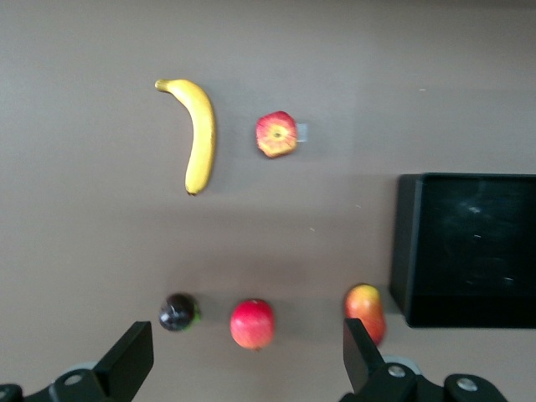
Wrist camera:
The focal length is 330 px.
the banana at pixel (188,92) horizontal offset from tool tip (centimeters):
left by 12
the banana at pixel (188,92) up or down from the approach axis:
up
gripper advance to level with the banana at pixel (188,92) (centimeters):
36
